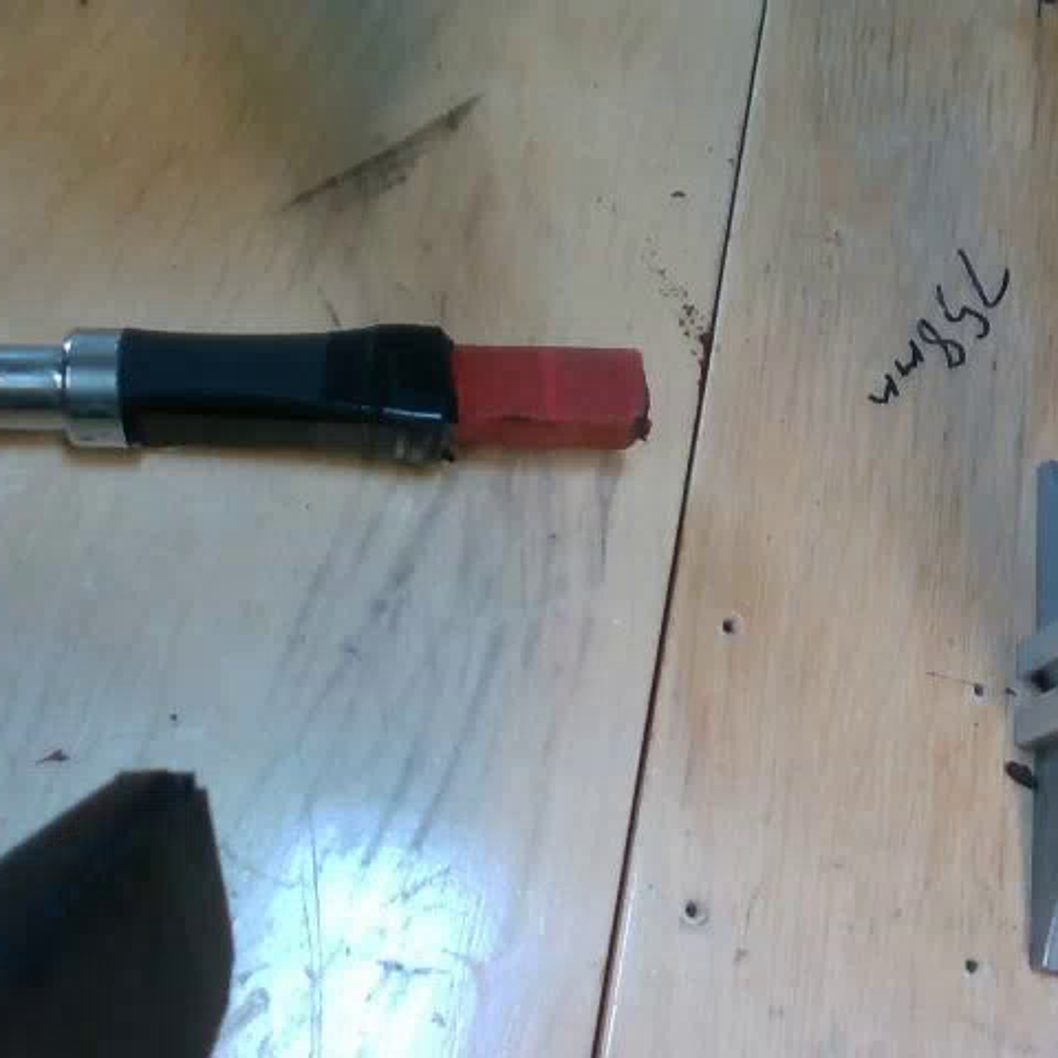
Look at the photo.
Q: the dark handle, width
a: 4.6 inches b: 1.0 inches c: 2.1 inches
A: b
Q: What's the physical length of the dark handle?
a: 6.1 inches b: 2.8 inches
A: b
